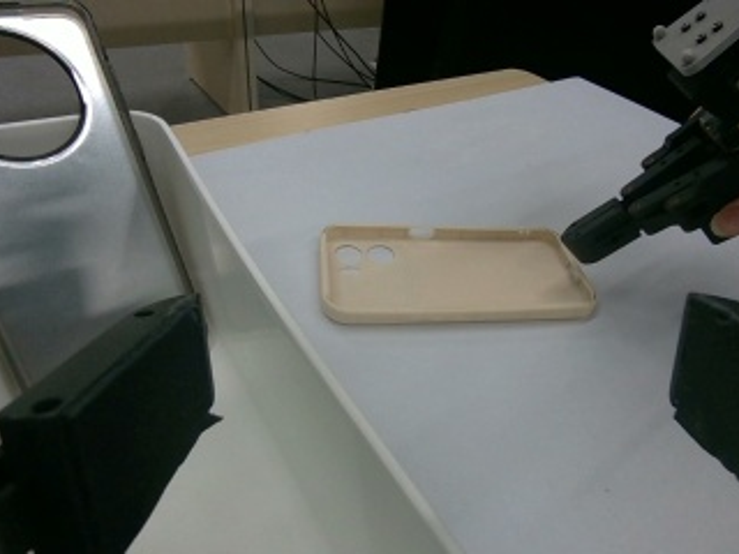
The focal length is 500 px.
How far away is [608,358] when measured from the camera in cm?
27.9

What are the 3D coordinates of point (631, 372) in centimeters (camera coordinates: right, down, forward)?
(14.8, 5.4, 27.2)

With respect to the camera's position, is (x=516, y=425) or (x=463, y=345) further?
(x=463, y=345)

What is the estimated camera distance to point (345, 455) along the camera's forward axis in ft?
0.473

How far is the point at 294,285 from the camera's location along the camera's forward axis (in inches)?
11.86

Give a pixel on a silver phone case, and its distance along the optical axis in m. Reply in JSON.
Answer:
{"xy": [38, 195], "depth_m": 0.218}

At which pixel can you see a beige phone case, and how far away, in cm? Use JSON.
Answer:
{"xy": [449, 275], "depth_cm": 31.9}

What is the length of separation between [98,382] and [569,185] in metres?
0.421

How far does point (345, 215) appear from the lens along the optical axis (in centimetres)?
35.9

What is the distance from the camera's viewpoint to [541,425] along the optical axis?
24.2cm

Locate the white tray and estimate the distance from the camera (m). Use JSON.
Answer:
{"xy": [248, 312], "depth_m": 0.189}

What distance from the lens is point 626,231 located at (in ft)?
0.921

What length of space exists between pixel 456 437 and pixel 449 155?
0.278 meters

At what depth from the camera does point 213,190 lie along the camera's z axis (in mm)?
365

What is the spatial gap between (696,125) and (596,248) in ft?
0.279

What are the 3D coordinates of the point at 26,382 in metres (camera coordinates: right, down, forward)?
(-0.143, 0.044, 0.218)

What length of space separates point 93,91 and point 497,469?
0.810 ft

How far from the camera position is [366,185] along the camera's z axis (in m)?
0.391

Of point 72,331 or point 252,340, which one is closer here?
point 252,340

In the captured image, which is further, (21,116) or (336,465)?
(21,116)
